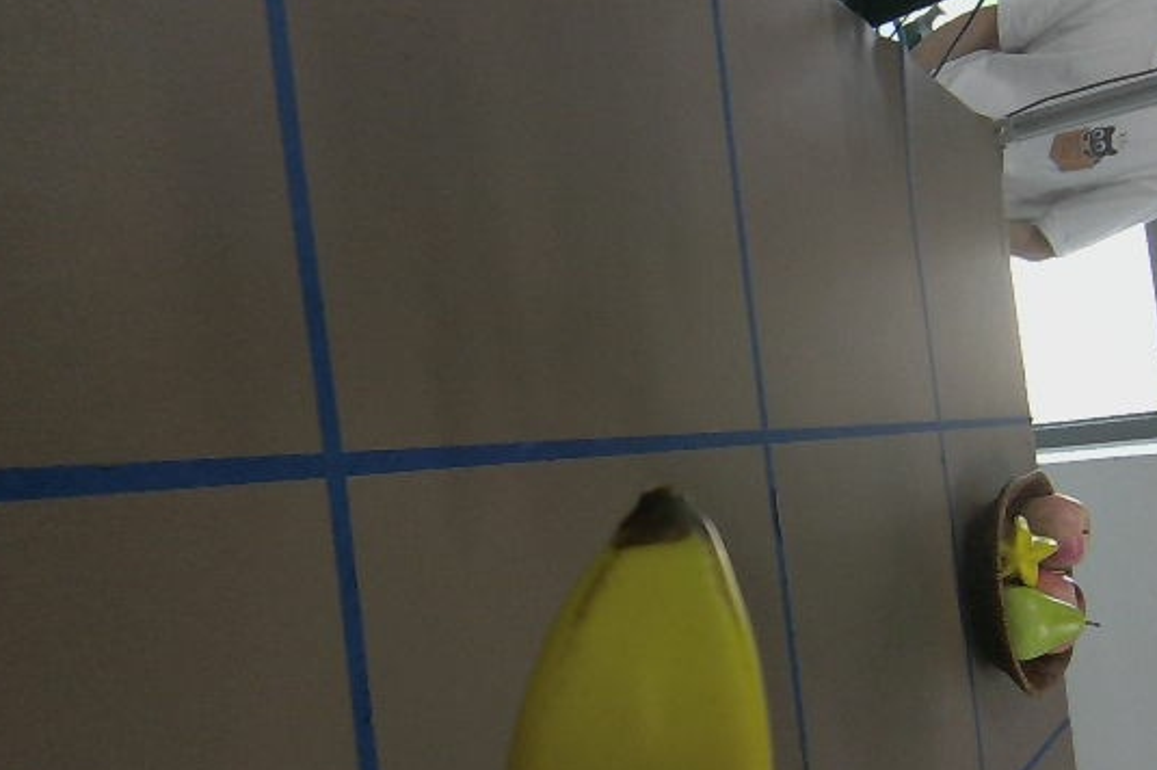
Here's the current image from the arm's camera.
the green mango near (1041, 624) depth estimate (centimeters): 103
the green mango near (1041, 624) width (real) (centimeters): 8
